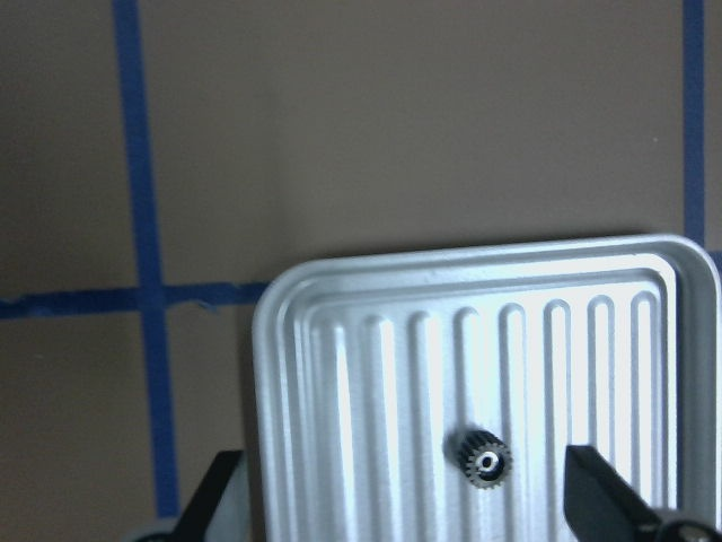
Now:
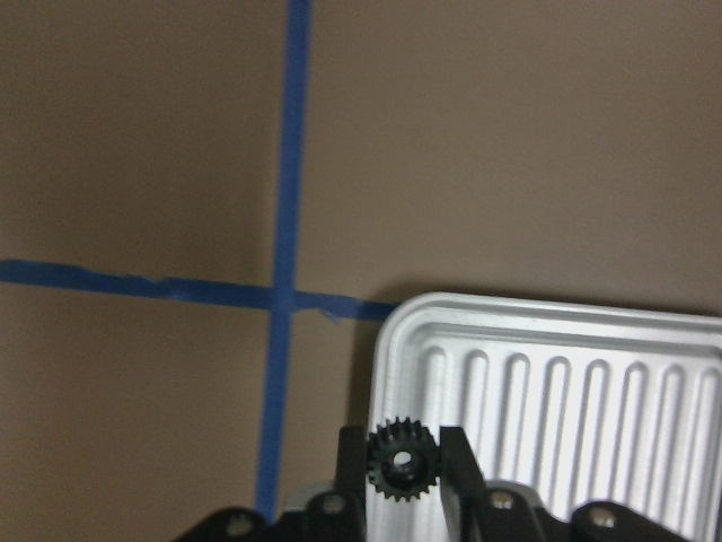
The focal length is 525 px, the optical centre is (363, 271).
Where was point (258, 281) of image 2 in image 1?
[123, 283]
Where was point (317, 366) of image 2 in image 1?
[203, 360]
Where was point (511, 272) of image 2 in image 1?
[396, 225]
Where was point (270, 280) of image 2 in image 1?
[135, 279]
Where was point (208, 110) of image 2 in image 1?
[26, 109]
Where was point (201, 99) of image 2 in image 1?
[16, 99]
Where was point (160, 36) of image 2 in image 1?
out of view
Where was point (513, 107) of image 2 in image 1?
[363, 42]
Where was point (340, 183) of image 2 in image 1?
[186, 162]
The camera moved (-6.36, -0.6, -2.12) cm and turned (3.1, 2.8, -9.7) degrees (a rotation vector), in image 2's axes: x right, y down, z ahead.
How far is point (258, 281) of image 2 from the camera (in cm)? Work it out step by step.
Same point in image 1: (123, 283)
Lens distortion: small
Corrected for the turn = (123, 283) rotated by (-3.1, -2.8, 9.7) degrees = (90, 268)
Parallax in x = 90 − 258 = -168 px
Pixels from centre = 90 − 363 = -273 px
Depth = (focal length × move right − pixels from centre × move ahead) ÷ parallax = (525 × (-6.36) − (-273) × (-2.12)) ÷ (-168) = (-3339 − 578.76) ÷ (-168) = -3917.76 ÷ (-168) = 23.3 cm
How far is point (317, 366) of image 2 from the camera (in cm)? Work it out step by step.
Same point in image 1: (203, 360)
Lens distortion: small
Corrected for the turn = (203, 360) rotated by (-3.1, -2.8, 9.7) degrees = (157, 360)
Parallax in x = 157 − 317 = -160 px
Pixels from centre = 157 − 363 = -206 px
Depth = (focal length × move right − pixels from centre × move ahead) ÷ parallax = (525 × (-6.36) − (-206) × (-2.12)) ÷ (-160) = (-3339 − 436.72) ÷ (-160) = -3775.72 ÷ (-160) = 23.6 cm
